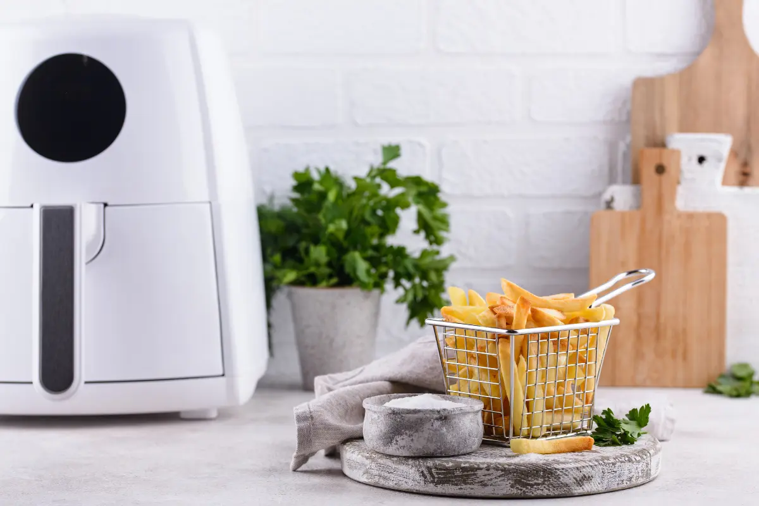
Prompt: Need to know how long the stone bowl is before moving on. In centimeters, please. Just the number.
Response: 7.6

Prompt: What does the gray flower pot near [333, 329] measure across, in centimeters? Just the number.
Response: 8.2

Prompt: I'd like the distance from the camera to the folded cloth napkin near [411, 379]. In centimeters, please. Just the number.
Response: 97.6

